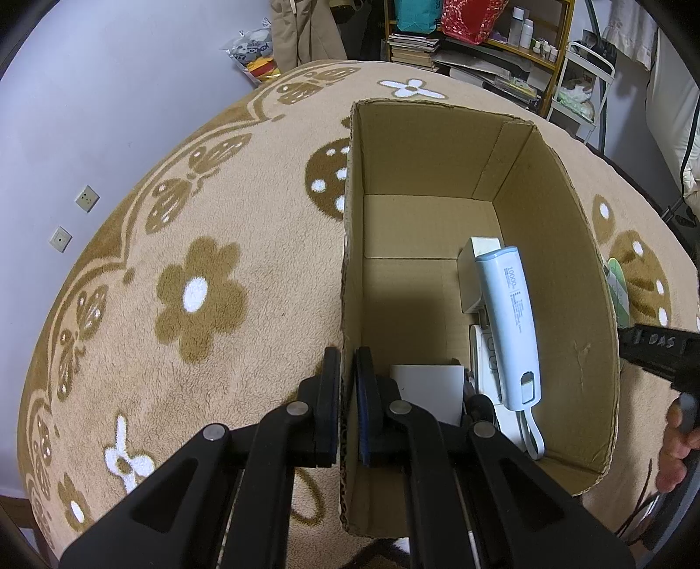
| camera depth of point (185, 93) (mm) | 748 |
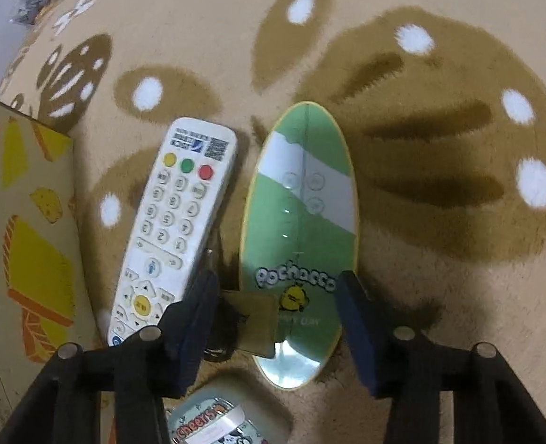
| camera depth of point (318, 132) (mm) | 139 |
